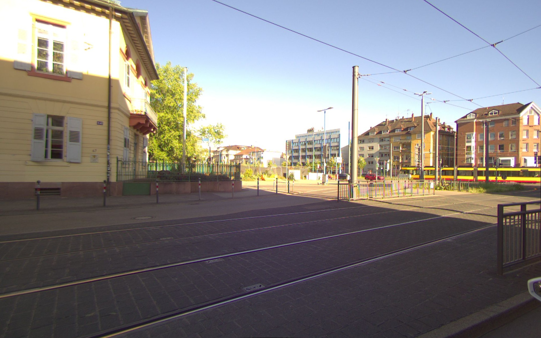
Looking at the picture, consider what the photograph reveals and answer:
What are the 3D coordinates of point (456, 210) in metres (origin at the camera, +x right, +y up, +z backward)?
(6.80, -1.40, -10.26)

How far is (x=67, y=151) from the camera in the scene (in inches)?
507

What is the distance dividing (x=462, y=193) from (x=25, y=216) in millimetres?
22351

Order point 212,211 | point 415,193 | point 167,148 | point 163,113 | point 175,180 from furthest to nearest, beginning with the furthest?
point 167,148 → point 163,113 → point 415,193 → point 175,180 → point 212,211

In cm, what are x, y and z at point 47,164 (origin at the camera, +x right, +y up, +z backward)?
(-1018, 28, -1254)

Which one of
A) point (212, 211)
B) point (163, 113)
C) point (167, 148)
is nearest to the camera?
point (212, 211)

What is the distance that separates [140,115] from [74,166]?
4687 millimetres

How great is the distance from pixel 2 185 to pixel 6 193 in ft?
1.07

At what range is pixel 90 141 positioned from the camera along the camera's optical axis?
13.4 m

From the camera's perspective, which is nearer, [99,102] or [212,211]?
[212,211]

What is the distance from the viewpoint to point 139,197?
514 inches

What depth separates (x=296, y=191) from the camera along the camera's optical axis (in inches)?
711

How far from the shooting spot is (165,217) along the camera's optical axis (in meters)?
7.87

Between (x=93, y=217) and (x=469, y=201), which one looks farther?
(x=469, y=201)

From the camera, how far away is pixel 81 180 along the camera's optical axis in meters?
13.2

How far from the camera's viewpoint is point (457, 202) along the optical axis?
12517mm

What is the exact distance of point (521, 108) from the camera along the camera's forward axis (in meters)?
71.3

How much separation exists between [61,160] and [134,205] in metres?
4.91

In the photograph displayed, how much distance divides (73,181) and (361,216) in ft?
42.6

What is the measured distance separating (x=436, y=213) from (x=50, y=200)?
14.7m

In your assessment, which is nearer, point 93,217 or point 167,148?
point 93,217

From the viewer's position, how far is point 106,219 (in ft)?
25.7

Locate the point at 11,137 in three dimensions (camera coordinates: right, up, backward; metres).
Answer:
(-11.20, 1.37, -11.89)
